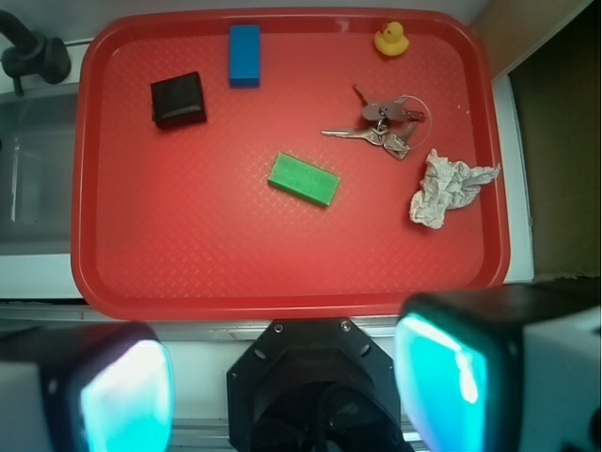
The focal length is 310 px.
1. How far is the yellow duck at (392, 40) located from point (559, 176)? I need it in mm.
Between the yellow duck at (392, 40) and point (559, 176), the distance is 207 millimetres.
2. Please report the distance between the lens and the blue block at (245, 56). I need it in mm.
From the viewpoint of this photo, the blue block at (245, 56) is 296 millimetres away.
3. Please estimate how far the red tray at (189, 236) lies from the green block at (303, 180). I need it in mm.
The straight-line distance between the red tray at (189, 236) and the green block at (303, 180) is 118 millimetres.
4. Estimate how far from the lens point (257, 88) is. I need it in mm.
From the viewpoint of this photo, point (257, 88) is 304 millimetres away.
